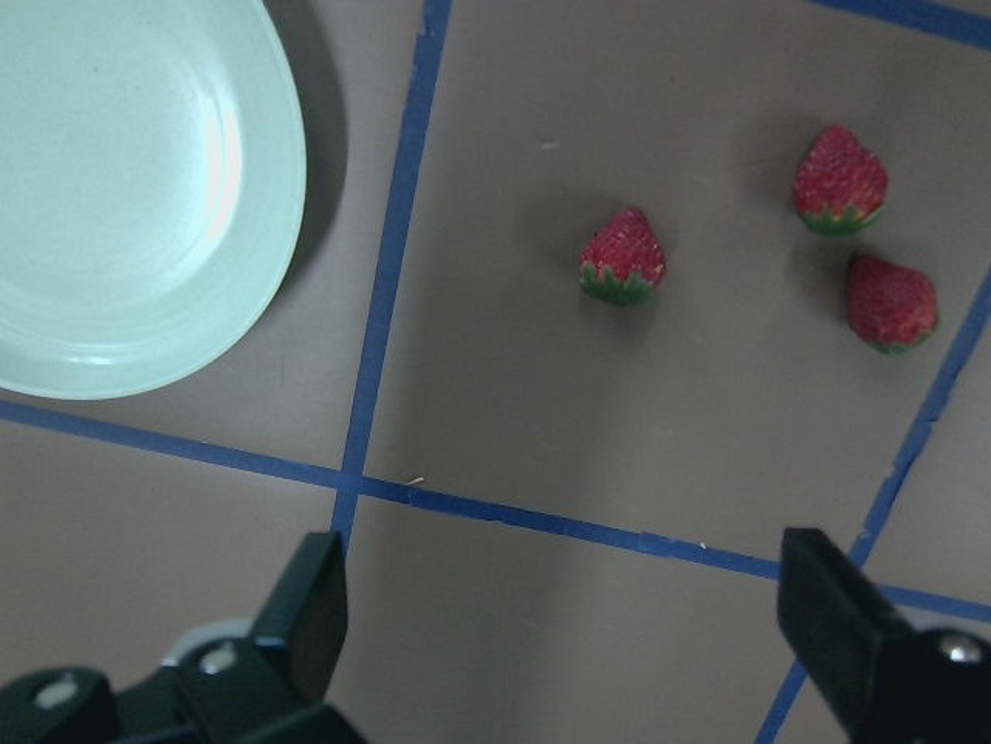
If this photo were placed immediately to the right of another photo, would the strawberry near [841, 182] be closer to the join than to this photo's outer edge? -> no
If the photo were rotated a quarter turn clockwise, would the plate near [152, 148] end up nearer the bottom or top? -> top
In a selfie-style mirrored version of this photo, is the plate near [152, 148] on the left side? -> no
